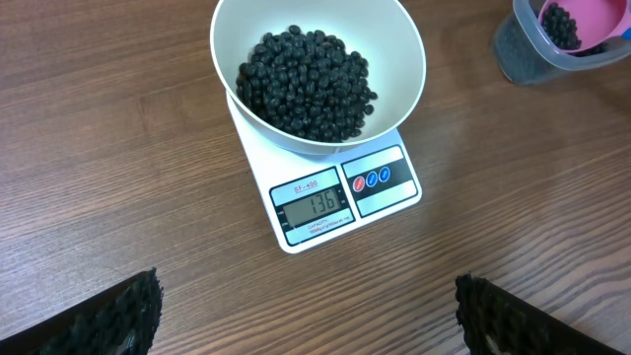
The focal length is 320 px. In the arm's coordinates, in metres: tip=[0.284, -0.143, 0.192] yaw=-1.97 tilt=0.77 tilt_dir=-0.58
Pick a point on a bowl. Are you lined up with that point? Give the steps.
Bowl: at (371, 24)
Going straight down, the gripper lands at: (276, 281)
Error right in the picture ≈ 0.073 m
Error up in the picture ≈ 0.228 m
Picture right, in the arm's axes = (cos(yaw), sin(yaw)) = (cos(-1.97), sin(-1.97)) = (-0.389, -0.921)
Picture up, in the arm's axes = (-sin(yaw), cos(yaw)) = (0.921, -0.389)
Move = error right × picture right + error up × picture up = 0.073 × (-0.389, -0.921) + 0.228 × (0.921, -0.389) = (0.182, -0.156) m
Target = tip + move = (0.284, -0.143) + (0.182, -0.156) = (0.466, -0.299) m
Length of the move = √(0.182² + (-0.156)²) = 0.240 m
Lined up (within 0.02 m)? 0.240 ≥ 0.02, so no
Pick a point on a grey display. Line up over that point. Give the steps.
Grey display: at (320, 203)
Going straight down, the gripper lands at: (276, 281)
Error right in the picture ≈ 0.036 m
Error up in the picture ≈ 0.069 m
Picture right, in the arm's axes = (cos(yaw), sin(yaw)) = (cos(-1.97), sin(-1.97)) = (-0.389, -0.921)
Picture up, in the arm's axes = (-sin(yaw), cos(yaw)) = (0.921, -0.389)
Move = error right × picture right + error up × picture up = 0.036 × (-0.389, -0.921) + 0.069 × (0.921, -0.389) = (0.050, -0.060) m
Target = tip + move = (0.284, -0.143) + (0.050, -0.060) = (0.334, -0.203) m
Length of the move = √(0.050² + (-0.060)²) = 0.078 m
Lined up already (within 0.02 m)? 0.078 ≥ 0.02, so no
